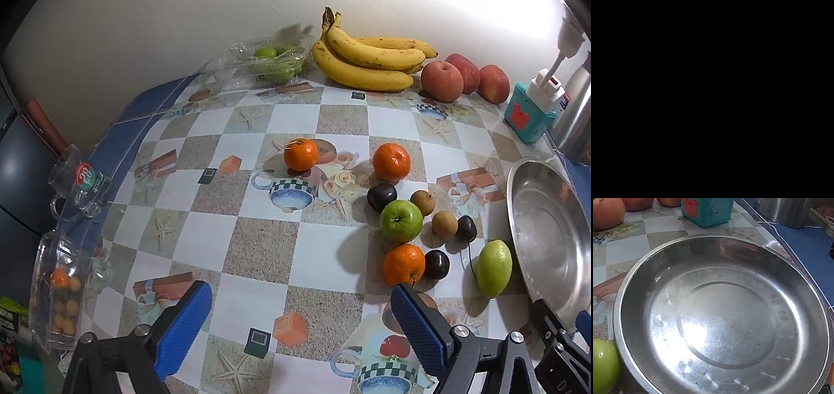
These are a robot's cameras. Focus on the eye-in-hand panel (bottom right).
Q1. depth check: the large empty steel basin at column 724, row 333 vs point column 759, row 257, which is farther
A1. point column 759, row 257

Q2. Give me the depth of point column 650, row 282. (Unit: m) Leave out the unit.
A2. 0.224

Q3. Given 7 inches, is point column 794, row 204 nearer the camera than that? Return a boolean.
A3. false

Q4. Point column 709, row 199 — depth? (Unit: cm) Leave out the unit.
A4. 30.1

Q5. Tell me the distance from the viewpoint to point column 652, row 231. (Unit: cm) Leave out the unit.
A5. 32.1

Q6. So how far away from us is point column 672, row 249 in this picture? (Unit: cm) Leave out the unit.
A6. 24.8

